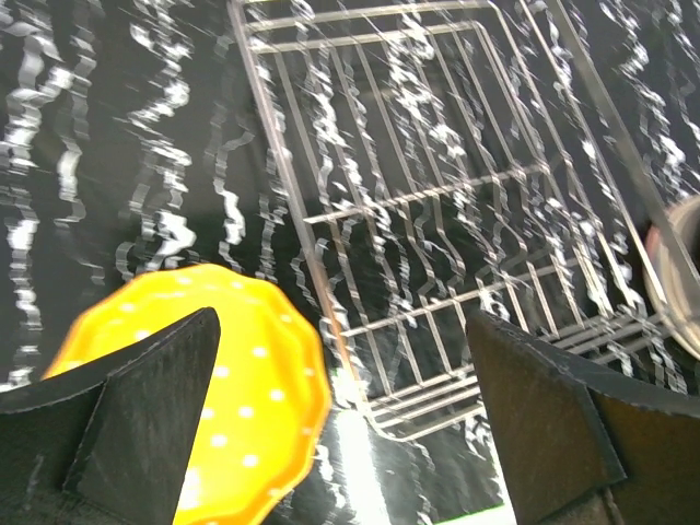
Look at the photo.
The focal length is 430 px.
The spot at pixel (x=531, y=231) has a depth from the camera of 467 mm.
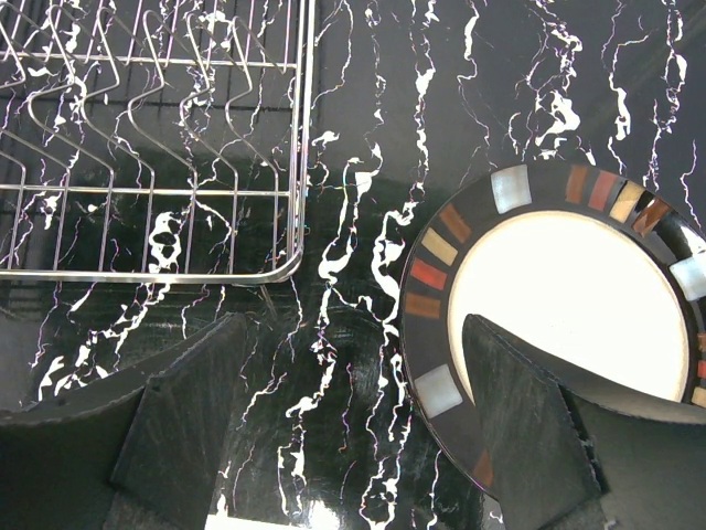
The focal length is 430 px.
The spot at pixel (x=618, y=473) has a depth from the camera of 62 mm.
